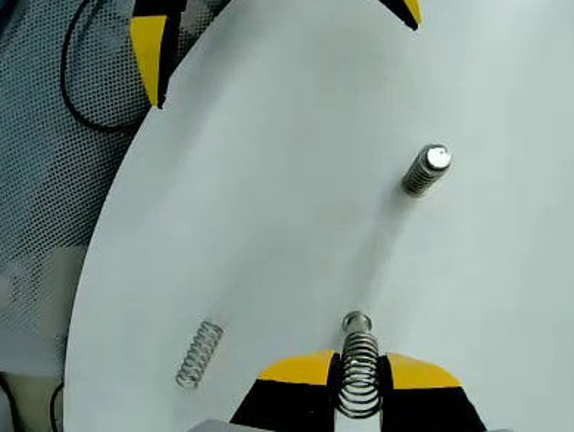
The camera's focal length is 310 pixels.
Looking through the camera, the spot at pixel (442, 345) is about six inches away.
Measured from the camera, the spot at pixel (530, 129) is seven inches away.
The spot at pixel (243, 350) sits seven inches from the camera.
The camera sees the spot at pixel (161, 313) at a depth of eight inches.
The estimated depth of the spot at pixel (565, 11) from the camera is seven inches.
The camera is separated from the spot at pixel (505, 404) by six inches.
